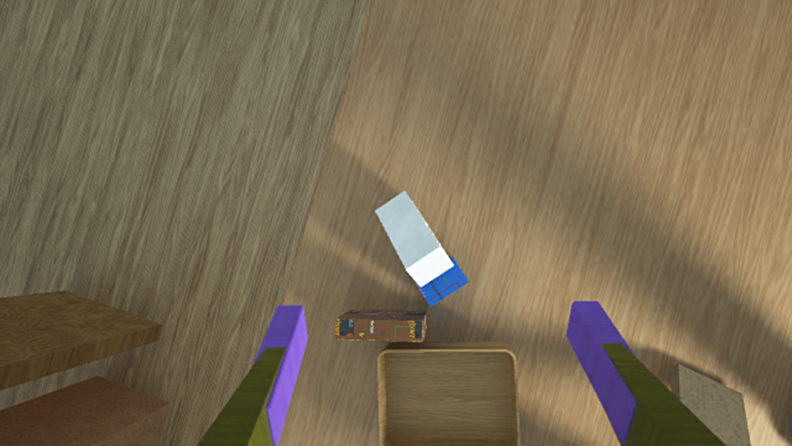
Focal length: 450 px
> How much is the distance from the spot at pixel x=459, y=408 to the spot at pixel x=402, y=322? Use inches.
5.6 inches
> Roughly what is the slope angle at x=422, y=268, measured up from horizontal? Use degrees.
50 deg
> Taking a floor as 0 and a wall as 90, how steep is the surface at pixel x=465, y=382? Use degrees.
0 deg
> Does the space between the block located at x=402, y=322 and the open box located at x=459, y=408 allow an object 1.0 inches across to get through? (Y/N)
N
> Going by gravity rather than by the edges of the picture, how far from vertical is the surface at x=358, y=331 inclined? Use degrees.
90 deg
